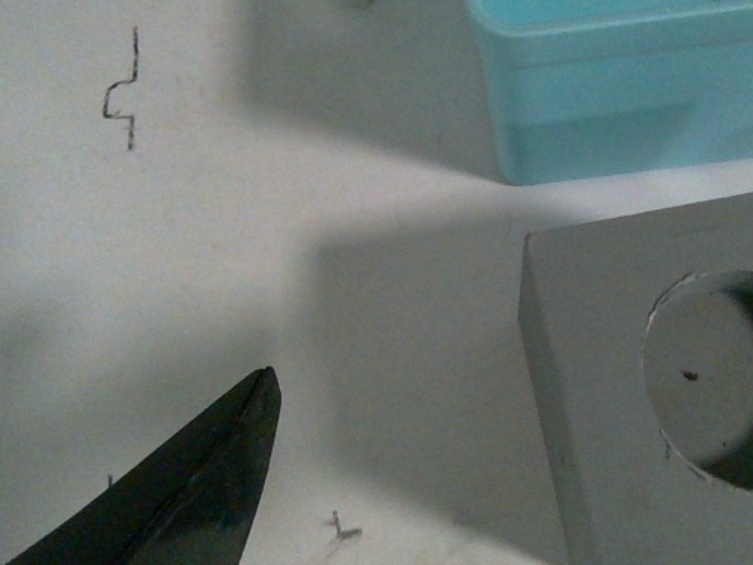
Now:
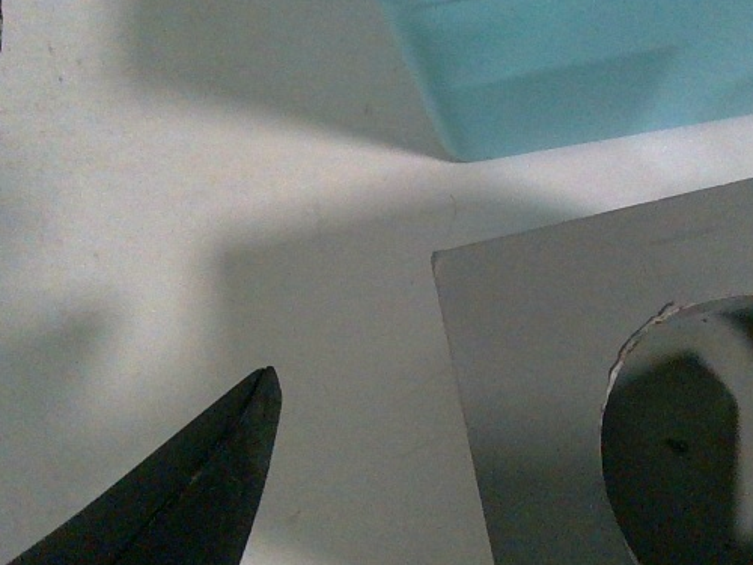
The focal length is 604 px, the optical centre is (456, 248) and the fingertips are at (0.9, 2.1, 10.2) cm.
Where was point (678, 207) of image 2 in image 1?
[694, 210]
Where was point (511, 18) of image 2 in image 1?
[580, 79]
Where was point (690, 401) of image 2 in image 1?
[699, 345]
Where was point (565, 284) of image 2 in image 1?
[618, 257]
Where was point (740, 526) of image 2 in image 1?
[733, 431]
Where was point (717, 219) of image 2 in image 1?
[721, 219]
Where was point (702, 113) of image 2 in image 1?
[706, 154]
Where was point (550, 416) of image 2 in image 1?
[610, 344]
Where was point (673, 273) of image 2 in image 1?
[691, 253]
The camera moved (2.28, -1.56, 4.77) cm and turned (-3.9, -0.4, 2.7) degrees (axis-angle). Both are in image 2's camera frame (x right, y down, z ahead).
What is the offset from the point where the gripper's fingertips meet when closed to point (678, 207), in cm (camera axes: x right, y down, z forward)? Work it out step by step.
Match in image 1: (694, 210)
Lens distortion: small
Without the rotation = (694, 210) rotated by (3.9, 0.4, -2.7) degrees = (698, 157)
Shift in y = 157 − 207 = -50 px
Pixels from centre = 157 − 248 = -91 px
Depth = (focal length × move down − pixels from centre × move ahead) ÷ shift = (604 × (-1.56) − (-91) × 4.77) ÷ (-50) = (-942.24 − (-434.07)) ÷ (-50) = -508.17 ÷ (-50) = 10.2 cm
Right of the camera = (x − centre x) × depth ÷ focal length = (678 − 456) × 10.2 ÷ 604 = 3.7 cm
Down from the camera = (y − centre y) × depth ÷ focal length = (207 − 248) × 10.2 ÷ 604 = -0.7 cm
Offset = (right, down, depth) − fingertips = (3.7, -0.7, 10.2) − (0.9, 2.1, 10.2) = (2.8, -2.8, 0.0) cm
Between the fingers? no
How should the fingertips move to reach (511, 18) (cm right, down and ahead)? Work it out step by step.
Match in image 1: (580, 79)
Lens distortion: small
Without the rotation = (580, 79) rotated by (3.9, 0.4, -2.7) degrees = (578, 28)
Shift in x = 578 − 511 = 67 px
Pixels from centre = 578 − 456 = 122 px
Depth = (focal length × move right − pixels from centre × move ahead) ÷ shift = (604 × 2.28 − 122 × 4.77) ÷ 67 = (1377.12 − 581.94) ÷ 67 = 795.18 ÷ 67 = 11.9 cm
Right of the camera = (x − centre x) × depth ÷ focal length = (511 − 456) × 11.9 ÷ 604 = 1.1 cm
Down from the camera = (y − centre y) × depth ÷ focal length = (18 − 248) × 11.9 ÷ 604 = -4.5 cm
Offset = (right, down, depth) − fingertips = (1.1, -4.5, 11.9) − (0.9, 2.1, 10.2) = (0.2, -6.6, 1.7) cm
Between the fingers? no
